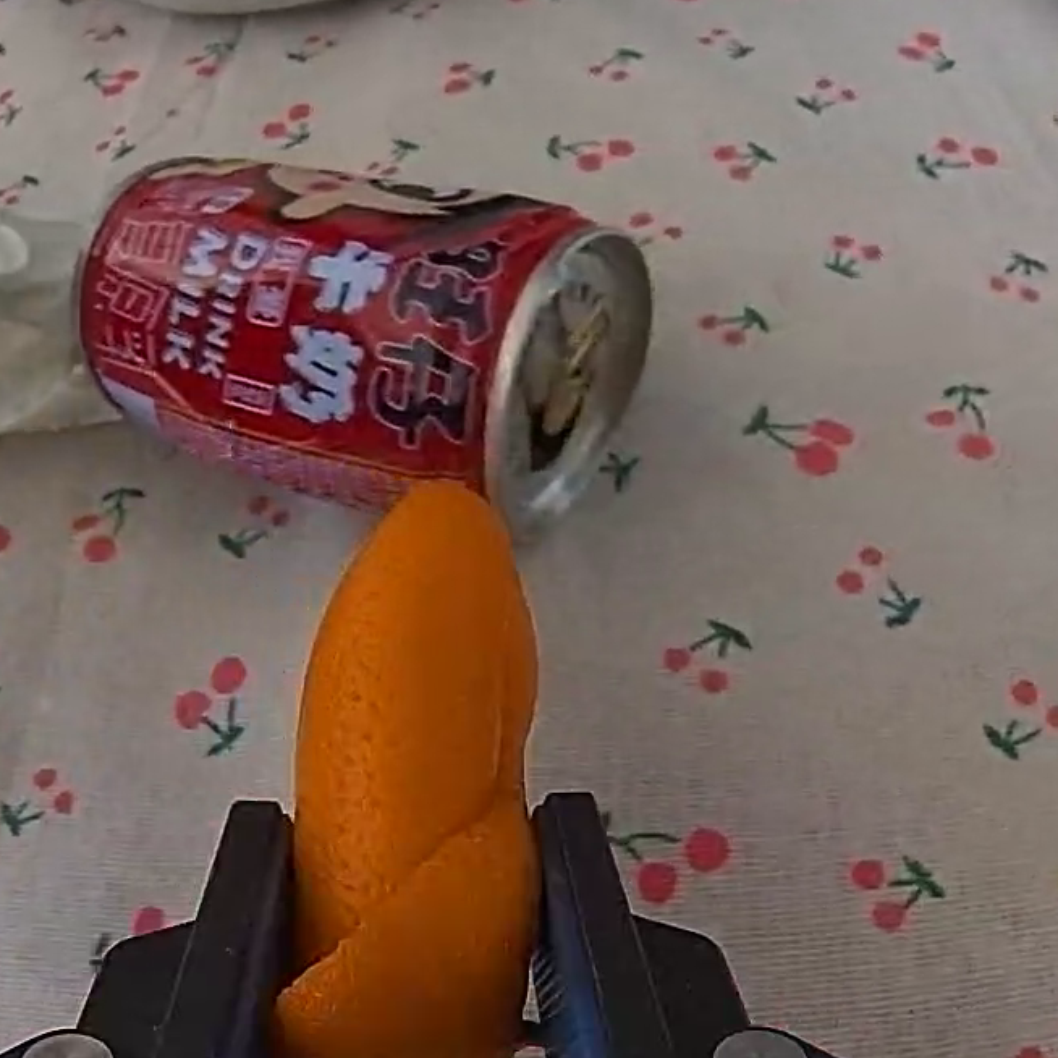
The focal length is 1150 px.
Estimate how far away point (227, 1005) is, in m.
0.084
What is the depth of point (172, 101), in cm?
27.5
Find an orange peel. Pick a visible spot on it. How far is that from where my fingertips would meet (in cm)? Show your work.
Where the fingertips would meet: at (420, 815), depth ≈ 12.9 cm
Orange peel: at (416, 853), depth ≈ 10.1 cm
Ahead = object depth - fingertip depth = 10.1 - 12.9 = -2.8 cm
Right of the fingertips ≈ -0.1 cm
Down from the fingertips ≈ -0.4 cm
Total distance = √(ahead² + right² + down²) = √((-2.8)² + (-0.1)² + (-0.4)²) = 2.8 cm
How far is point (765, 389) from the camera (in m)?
0.185
